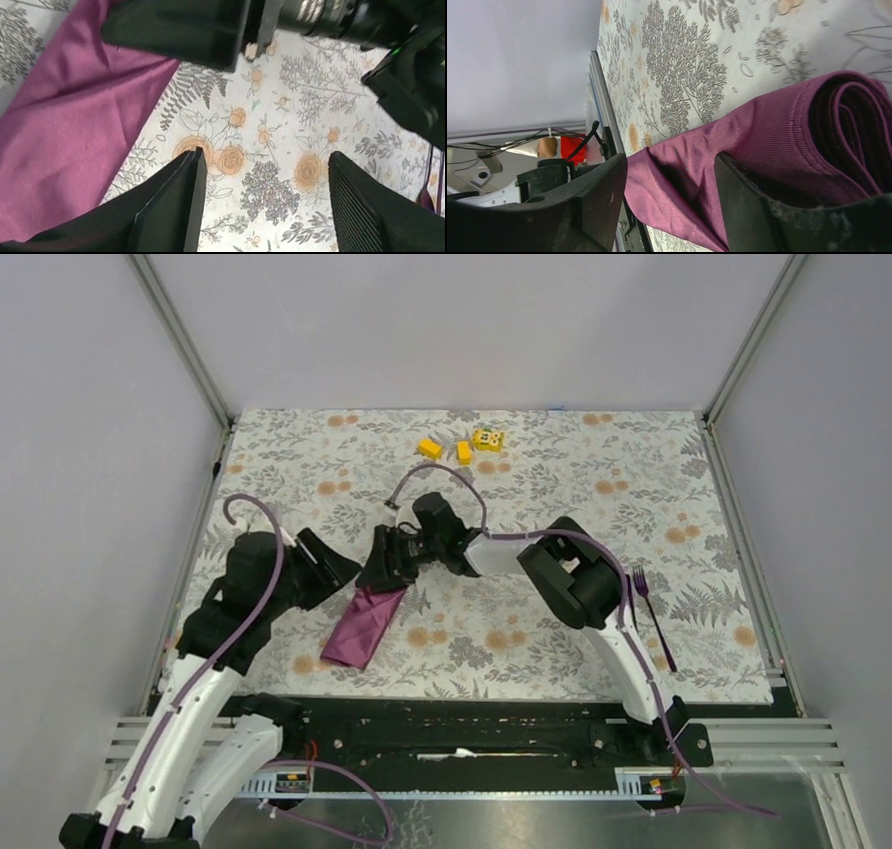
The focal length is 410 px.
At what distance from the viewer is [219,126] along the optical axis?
0.372 m

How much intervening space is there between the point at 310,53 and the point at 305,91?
4.1 cm

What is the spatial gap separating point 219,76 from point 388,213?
0.291 meters

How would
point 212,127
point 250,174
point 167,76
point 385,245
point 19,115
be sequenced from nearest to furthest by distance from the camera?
point 385,245, point 19,115, point 167,76, point 212,127, point 250,174

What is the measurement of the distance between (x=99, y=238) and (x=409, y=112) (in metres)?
0.251

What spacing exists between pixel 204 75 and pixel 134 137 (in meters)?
0.084

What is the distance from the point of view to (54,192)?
0.283m

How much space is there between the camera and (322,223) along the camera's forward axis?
0.471 m

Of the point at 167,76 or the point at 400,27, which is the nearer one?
the point at 400,27

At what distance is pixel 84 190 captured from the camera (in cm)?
29.6

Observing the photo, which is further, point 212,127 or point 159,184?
point 212,127

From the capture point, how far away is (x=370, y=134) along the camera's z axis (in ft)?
1.653

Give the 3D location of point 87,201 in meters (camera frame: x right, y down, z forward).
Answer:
(-0.091, 0.051, 0.298)

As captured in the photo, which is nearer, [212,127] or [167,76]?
[167,76]

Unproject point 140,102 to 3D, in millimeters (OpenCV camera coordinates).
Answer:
(-59, -18, 310)

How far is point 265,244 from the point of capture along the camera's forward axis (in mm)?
423

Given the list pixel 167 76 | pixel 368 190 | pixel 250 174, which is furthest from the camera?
pixel 250 174

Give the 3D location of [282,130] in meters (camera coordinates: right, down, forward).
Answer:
(0.062, 0.004, 0.417)

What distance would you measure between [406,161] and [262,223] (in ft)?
0.874

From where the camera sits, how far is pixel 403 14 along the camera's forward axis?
0.270 meters

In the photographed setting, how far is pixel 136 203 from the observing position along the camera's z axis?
97 mm

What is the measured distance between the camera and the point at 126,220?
0.281 ft

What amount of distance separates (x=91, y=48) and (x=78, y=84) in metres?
0.026
